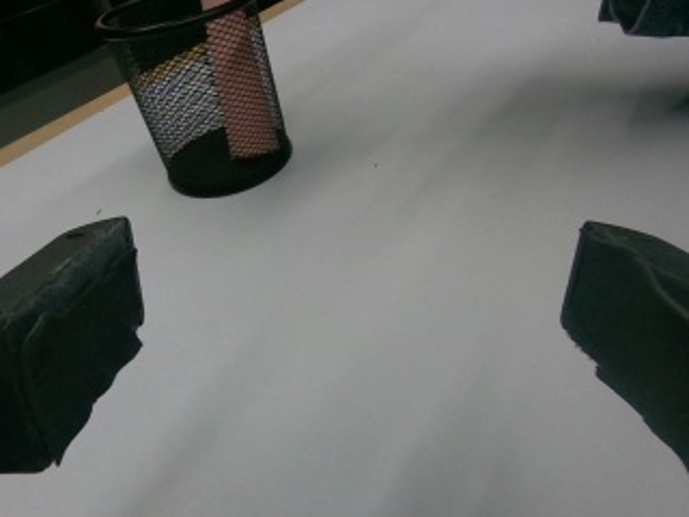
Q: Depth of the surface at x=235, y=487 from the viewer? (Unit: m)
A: Roughly 0.145 m.
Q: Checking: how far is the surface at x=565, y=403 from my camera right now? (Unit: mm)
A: Roughly 154 mm.
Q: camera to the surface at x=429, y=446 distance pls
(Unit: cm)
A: Roughly 14.8 cm.
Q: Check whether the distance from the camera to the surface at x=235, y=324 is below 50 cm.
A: Yes.
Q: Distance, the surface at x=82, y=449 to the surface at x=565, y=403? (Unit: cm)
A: Roughly 16.7 cm.
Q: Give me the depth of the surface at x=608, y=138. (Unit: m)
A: Roughly 0.268 m.
